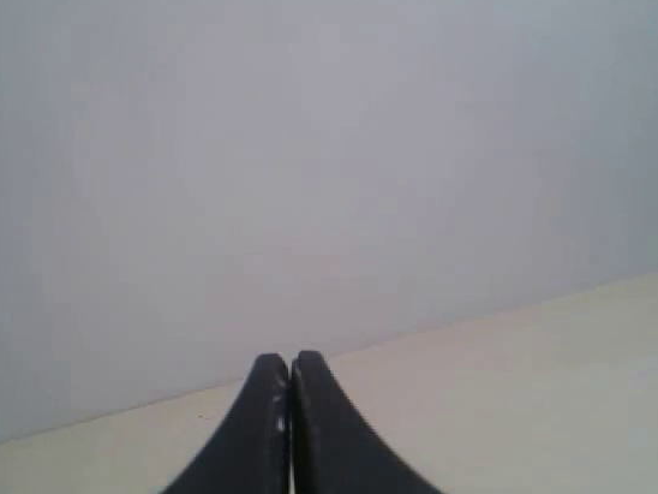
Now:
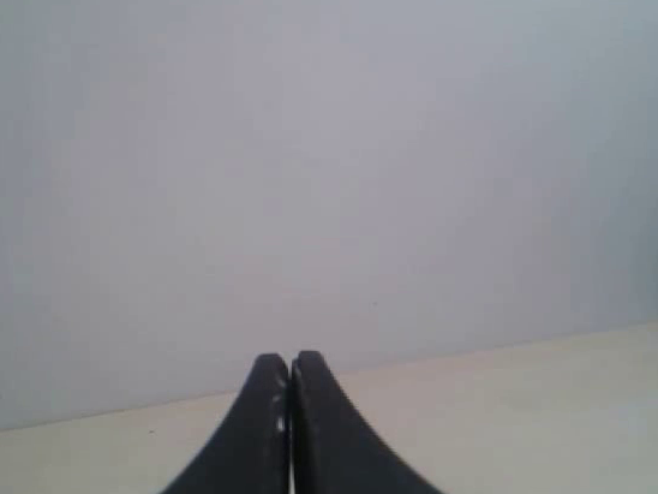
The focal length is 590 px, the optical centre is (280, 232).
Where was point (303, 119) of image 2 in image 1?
[317, 86]
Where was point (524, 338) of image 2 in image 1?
[573, 285]
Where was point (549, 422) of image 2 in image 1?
[608, 369]
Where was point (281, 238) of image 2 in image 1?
[309, 211]
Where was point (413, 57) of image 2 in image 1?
[426, 4]
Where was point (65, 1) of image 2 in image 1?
out of view
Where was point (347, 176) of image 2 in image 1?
[370, 139]
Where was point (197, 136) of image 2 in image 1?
[211, 117]
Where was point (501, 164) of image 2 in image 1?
[531, 106]
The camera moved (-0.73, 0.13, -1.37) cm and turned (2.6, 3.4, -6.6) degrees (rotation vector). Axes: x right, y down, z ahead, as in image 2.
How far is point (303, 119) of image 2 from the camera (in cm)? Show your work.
Same point in image 1: (317, 86)
Lens distortion: small
With the camera's turn undone = (317, 86) rotated by (-2.6, -3.4, 6.6) degrees = (297, 118)
Disparity in x = 297 - 303 = -6 px, too small to triangulate
Depth by eye ~ 63.1 cm
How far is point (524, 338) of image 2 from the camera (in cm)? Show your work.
Same point in image 1: (573, 285)
Lens distortion: small
With the camera's turn undone = (573, 285) rotated by (-2.6, -3.4, 6.6) degrees = (523, 341)
Disparity in y = 341 - 338 = 3 px, too small to triangulate
Depth by eye ~ 69.1 cm
